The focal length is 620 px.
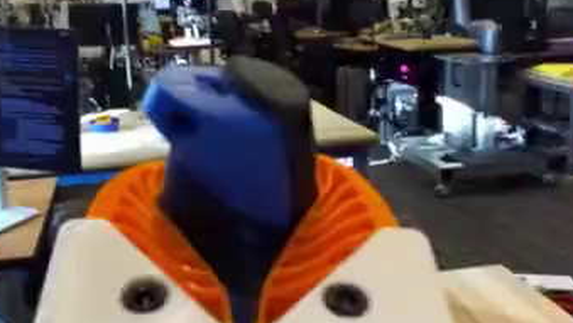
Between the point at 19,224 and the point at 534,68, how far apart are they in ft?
12.52

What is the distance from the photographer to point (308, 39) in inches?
221.18

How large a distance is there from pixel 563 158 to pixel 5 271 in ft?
12.61

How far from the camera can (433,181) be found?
4.28m

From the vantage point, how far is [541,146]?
4502mm

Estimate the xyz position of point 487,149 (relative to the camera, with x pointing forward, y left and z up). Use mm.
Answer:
(4451, -1381, 89)

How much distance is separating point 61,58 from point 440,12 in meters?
4.46

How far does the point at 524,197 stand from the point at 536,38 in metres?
1.41

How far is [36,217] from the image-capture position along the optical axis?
1670 millimetres

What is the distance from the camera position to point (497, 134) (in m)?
4.47

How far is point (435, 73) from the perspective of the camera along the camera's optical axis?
495.5 centimetres

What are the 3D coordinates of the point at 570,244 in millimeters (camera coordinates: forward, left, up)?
(3320, -1426, -414)

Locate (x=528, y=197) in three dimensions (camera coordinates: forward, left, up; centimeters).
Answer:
(400.5, -147.9, -21.2)

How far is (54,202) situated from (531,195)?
311.4 centimetres

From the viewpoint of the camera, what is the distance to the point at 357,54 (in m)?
5.43

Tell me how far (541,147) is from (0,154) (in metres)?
3.81

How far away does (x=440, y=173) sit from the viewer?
4.12 metres

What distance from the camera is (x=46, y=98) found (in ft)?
4.92
